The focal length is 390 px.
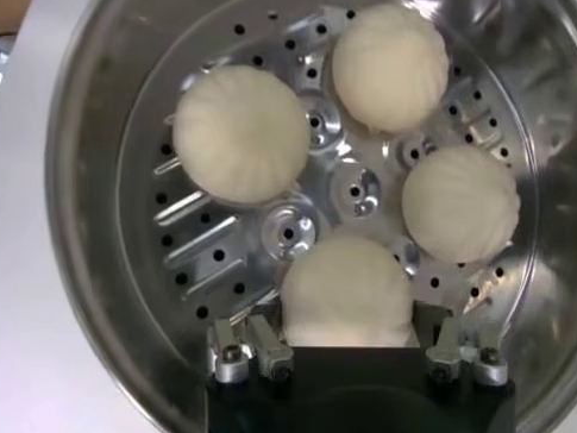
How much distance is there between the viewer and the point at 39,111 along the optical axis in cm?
36.9

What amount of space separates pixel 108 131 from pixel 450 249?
19.6 cm

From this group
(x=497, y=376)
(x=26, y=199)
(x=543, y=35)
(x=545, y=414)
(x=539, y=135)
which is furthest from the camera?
(x=26, y=199)

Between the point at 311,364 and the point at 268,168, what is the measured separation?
0.100m

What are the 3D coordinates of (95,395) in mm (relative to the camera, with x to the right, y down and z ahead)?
(-164, 154, 351)

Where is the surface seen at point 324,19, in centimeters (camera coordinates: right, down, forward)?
(2.4, -13.1, 25.9)

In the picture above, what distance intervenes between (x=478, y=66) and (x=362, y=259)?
0.543ft

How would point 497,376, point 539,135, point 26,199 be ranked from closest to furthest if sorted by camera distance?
point 497,376
point 539,135
point 26,199

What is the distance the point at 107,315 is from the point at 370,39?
190 mm

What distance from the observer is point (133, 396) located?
0.534ft

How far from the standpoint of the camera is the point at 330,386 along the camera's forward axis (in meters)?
0.139

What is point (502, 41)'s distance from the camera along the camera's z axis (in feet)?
0.792

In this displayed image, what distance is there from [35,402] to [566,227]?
1.396ft

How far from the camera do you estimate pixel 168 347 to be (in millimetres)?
228

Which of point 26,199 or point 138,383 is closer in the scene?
point 138,383

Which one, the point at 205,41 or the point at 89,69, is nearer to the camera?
the point at 89,69

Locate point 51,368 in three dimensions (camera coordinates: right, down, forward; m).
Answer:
(-0.199, 0.128, 0.349)

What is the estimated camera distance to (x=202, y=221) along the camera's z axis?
0.240 metres

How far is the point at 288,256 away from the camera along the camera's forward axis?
24.1 cm

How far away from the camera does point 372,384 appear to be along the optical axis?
13.8 centimetres

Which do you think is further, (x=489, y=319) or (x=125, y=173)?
(x=489, y=319)

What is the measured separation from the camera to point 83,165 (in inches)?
7.08

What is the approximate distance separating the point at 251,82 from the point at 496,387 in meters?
0.179
